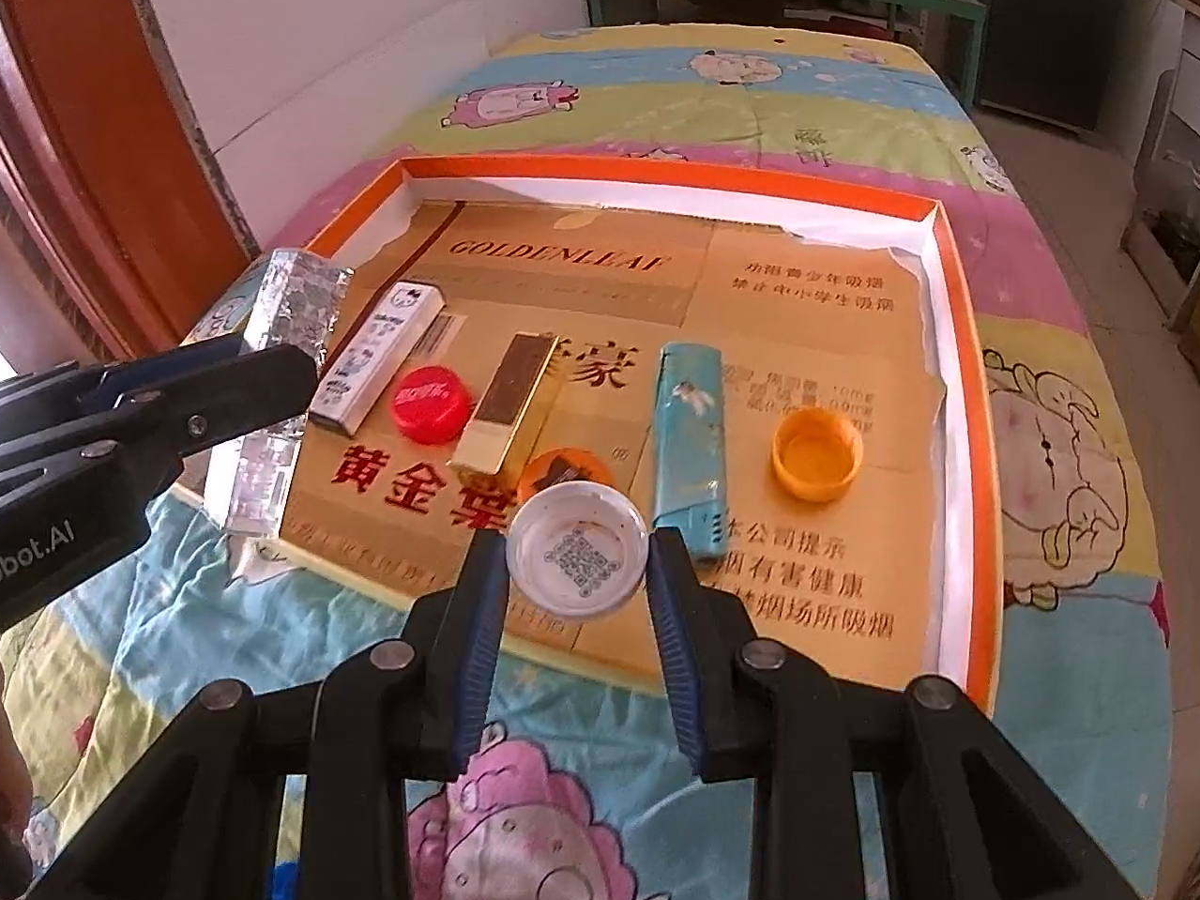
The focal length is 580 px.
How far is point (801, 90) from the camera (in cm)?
40.3
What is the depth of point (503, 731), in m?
0.14
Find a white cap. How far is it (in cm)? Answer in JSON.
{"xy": [578, 542], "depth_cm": 11.5}
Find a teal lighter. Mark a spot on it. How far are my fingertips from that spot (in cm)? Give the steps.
Where the fingertips would meet: at (585, 555), depth: about 12.9 cm
Teal lighter: at (688, 398), depth: about 19.0 cm
Forward = object depth - fingertip depth = 19.0 - 12.9 = 6.1 cm
Right of the fingertips: about 3.5 cm
Down from the fingertips: about -3.6 cm
Distance = sqrt(forward^2 + right^2 + down^2) = sqrt(6.1^2 + 3.5^2 + (-3.6)^2) = 7.9 cm
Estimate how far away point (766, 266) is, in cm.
25.1
